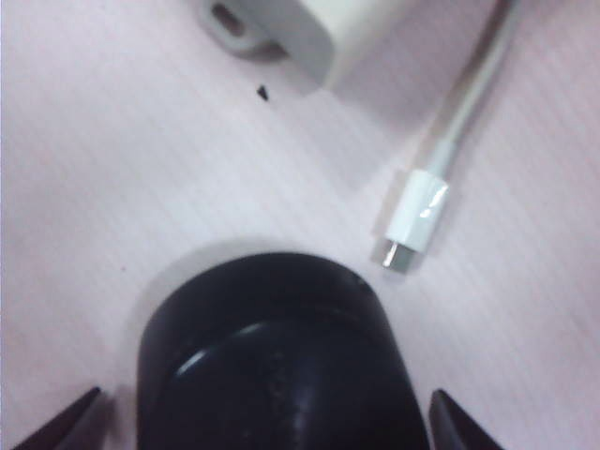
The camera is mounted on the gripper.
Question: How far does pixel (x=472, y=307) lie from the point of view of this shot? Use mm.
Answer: 117 millimetres

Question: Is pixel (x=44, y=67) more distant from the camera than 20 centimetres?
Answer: no

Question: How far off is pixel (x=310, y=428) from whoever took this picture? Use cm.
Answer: 7.9 centimetres

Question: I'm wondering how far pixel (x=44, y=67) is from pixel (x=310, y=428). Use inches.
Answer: 3.9 inches

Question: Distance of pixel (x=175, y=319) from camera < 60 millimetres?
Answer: no

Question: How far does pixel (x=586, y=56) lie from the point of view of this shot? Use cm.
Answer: 12.0 centimetres

